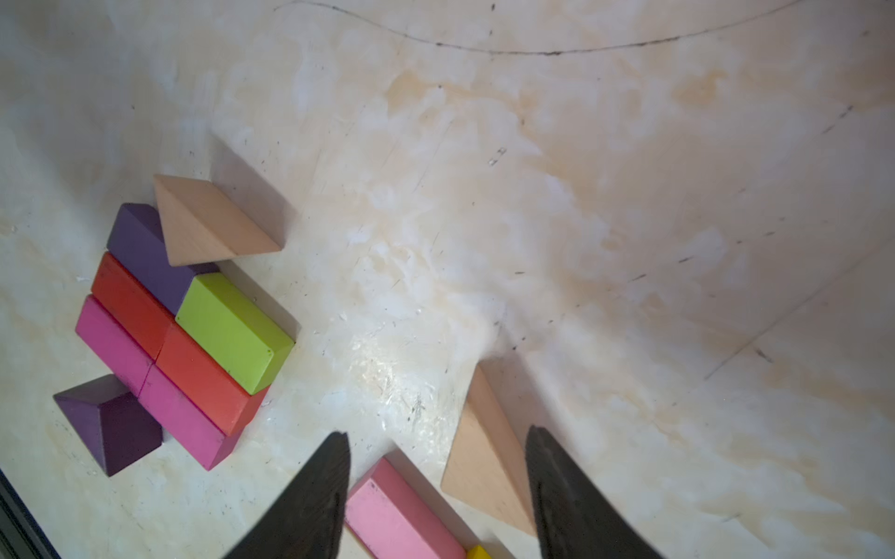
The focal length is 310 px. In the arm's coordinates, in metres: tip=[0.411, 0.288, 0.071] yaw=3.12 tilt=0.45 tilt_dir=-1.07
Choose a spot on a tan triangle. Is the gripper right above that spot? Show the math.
Tan triangle: at (485, 460)
Where the gripper would land: (465, 374)
Offset right in the image ≈ 0.012 m
Offset up in the image ≈ -0.026 m
Image right, in the arm's axes = (cos(yaw), sin(yaw)) = (cos(3.12), sin(3.12)) = (-1.000, 0.022)
Image up, in the arm's axes = (-sin(yaw), cos(yaw)) = (-0.022, -1.000)
Move = offset right · image right + offset up · image up = 0.012 · (-1.000, 0.022) + (-0.026) · (-0.022, -1.000) = (-0.011, 0.026) m
New position = tip + move = (0.411, 0.288) + (-0.011, 0.026) = (0.400, 0.314) m
Distance to move = √((-0.011)² + 0.026²) = 0.028 m
Lined up (within 0.02 m)? 0.028 ≥ 0.02, so no
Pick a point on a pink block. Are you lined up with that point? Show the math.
Pink block: at (401, 518)
Where the gripper would land: (465, 374)
Offset right in the image ≈ -0.028 m
Offset up in the image ≈ -0.064 m
Image right, in the arm's axes = (cos(yaw), sin(yaw)) = (cos(3.12), sin(3.12)) = (-1.000, 0.022)
Image up, in the arm's axes = (-sin(yaw), cos(yaw)) = (-0.022, -1.000)
Move = offset right · image right + offset up · image up = -0.028 · (-1.000, 0.022) + (-0.064) · (-0.022, -1.000) = (0.029, 0.063) m
New position = tip + move = (0.411, 0.288) + (0.029, 0.063) = (0.440, 0.351) m
Distance to move = √(0.029² + 0.063²) = 0.069 m
Lined up (within 0.02 m)? 0.069 ≥ 0.02, so no
